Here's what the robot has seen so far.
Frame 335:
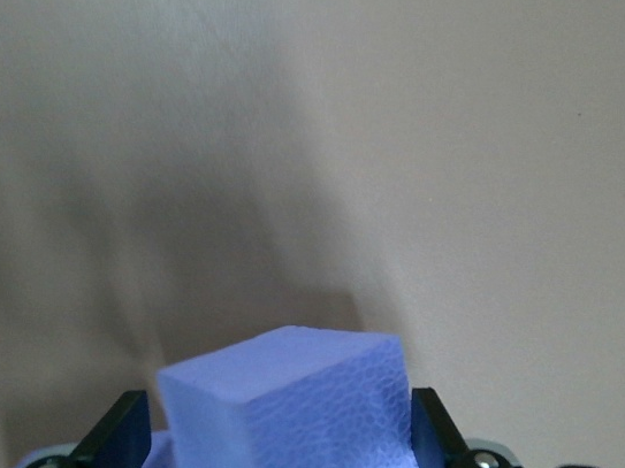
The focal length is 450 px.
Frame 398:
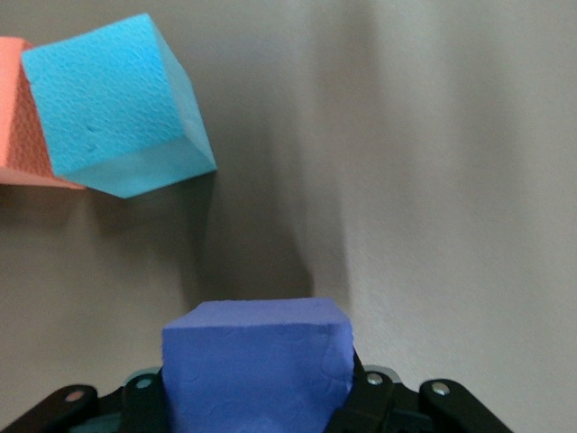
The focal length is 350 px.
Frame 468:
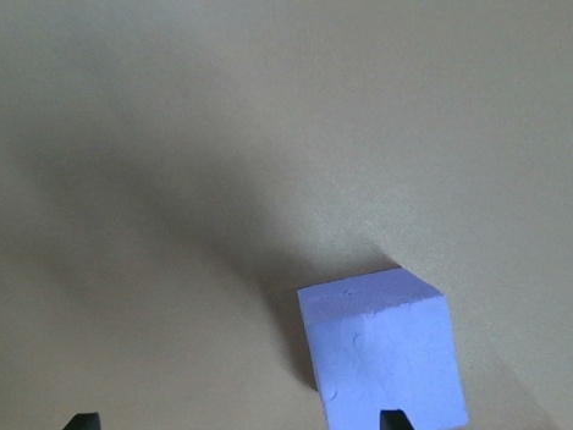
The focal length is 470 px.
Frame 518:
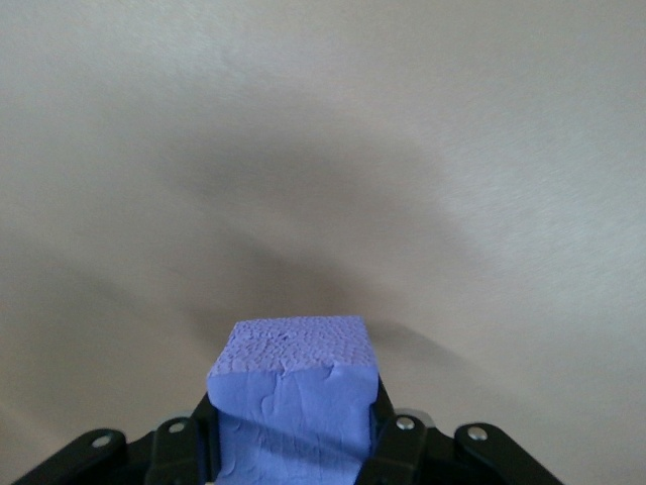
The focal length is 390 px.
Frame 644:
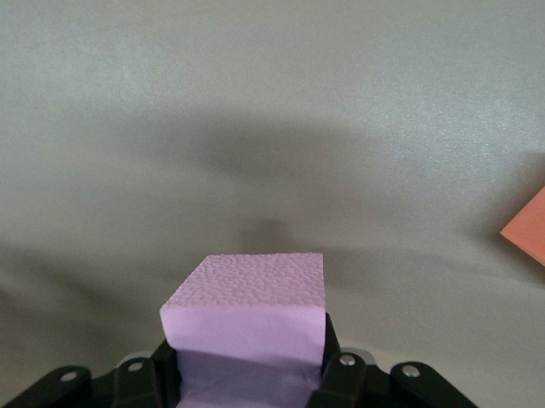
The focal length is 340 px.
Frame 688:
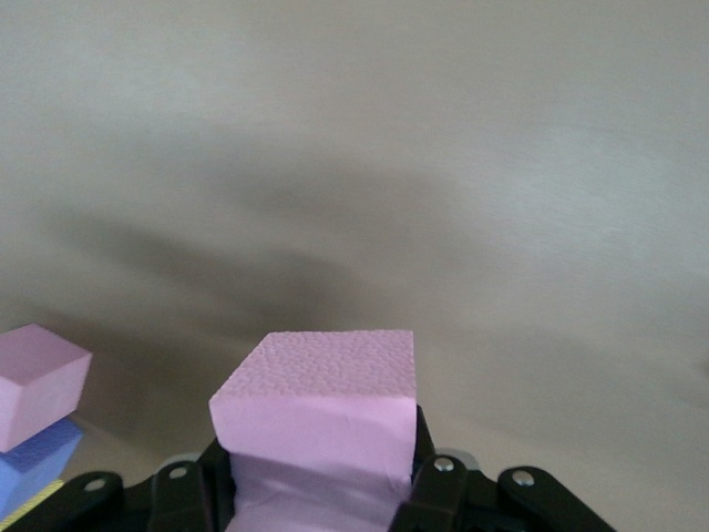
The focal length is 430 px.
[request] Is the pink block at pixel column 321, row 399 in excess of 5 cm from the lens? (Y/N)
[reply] Y
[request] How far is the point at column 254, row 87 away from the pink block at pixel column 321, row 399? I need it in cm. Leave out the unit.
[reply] 24.9
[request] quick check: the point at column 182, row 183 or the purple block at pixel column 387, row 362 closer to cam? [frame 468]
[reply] purple block at pixel column 387, row 362
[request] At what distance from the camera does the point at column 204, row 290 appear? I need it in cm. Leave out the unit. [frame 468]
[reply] 24.9
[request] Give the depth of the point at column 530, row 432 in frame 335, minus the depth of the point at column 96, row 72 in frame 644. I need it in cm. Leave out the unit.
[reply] -5.4
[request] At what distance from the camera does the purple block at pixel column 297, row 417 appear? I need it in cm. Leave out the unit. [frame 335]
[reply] 12.3
